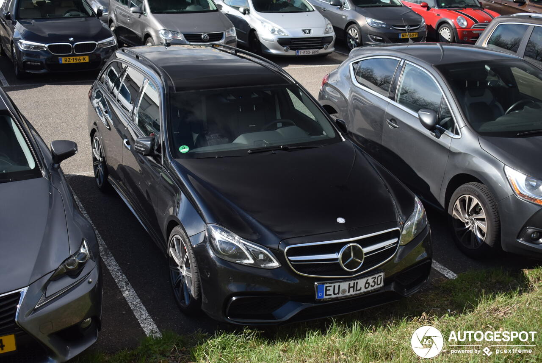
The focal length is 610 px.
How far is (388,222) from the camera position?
4.36m

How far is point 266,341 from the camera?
4285mm

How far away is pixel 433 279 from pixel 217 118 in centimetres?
233

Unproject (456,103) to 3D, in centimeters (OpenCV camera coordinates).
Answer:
(179, -75, 585)

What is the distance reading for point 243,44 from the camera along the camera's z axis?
1448cm

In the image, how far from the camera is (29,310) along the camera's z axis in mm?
3557

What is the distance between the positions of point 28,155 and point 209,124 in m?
1.47

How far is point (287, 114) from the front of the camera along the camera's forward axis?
18.3 feet

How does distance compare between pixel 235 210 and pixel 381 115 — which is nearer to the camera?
pixel 235 210

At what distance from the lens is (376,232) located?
4.26 meters

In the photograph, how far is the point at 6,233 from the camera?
12.9ft

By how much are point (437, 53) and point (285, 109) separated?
2.12 meters

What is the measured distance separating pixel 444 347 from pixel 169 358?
190 cm

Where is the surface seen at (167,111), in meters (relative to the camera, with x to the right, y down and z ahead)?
(-0.88, -0.60, 5.18)

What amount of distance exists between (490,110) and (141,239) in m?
3.63

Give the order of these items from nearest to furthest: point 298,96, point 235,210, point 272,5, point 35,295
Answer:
point 35,295 < point 235,210 < point 298,96 < point 272,5

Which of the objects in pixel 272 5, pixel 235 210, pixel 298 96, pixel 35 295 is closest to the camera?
pixel 35 295

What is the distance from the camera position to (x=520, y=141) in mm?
5445

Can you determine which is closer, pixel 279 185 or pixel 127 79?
pixel 279 185

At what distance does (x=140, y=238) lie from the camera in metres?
5.95

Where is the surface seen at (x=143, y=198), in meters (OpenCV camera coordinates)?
(-1.14, 0.15, 5.39)

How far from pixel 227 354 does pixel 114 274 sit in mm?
1629

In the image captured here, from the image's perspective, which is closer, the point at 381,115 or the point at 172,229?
the point at 172,229
